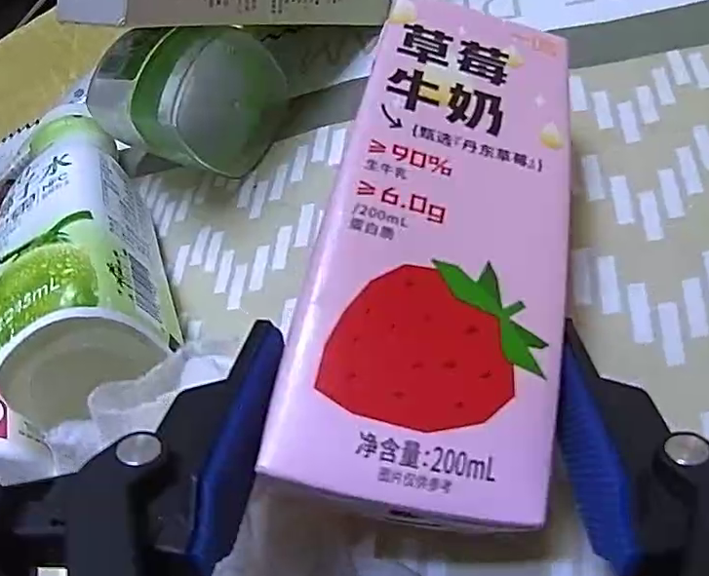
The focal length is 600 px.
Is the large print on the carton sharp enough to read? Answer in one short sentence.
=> Yes, the large print is clear enough to read.
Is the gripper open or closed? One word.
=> Open
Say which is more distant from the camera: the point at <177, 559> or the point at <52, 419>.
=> point at <52, 419>
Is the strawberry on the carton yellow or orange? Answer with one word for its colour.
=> Red
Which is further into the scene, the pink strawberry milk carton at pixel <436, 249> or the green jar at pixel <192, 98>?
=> green jar
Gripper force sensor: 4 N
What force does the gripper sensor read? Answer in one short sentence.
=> The gripper force sensor reads 4 N.
